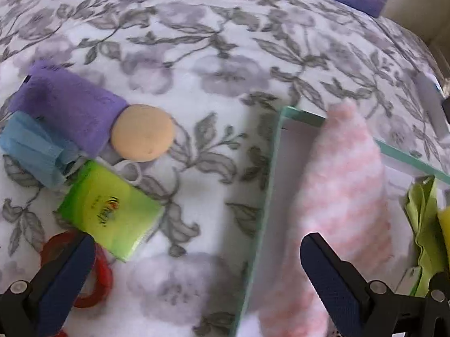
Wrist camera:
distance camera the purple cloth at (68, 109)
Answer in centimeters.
roughly 17.2 centimeters
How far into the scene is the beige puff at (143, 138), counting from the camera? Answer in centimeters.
roughly 18.7 centimeters
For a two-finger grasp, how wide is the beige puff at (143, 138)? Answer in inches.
roughly 2.0 inches
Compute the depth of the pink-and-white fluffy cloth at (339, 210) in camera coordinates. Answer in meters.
roughly 0.148 meters
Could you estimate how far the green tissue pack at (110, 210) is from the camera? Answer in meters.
roughly 0.157 meters
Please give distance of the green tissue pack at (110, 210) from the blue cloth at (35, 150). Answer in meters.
roughly 0.081 meters
